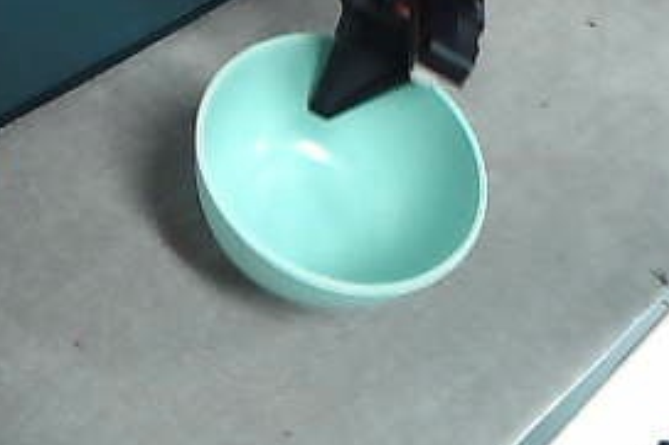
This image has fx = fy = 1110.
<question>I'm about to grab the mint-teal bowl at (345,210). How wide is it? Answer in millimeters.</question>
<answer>Approximately 122 millimeters.</answer>
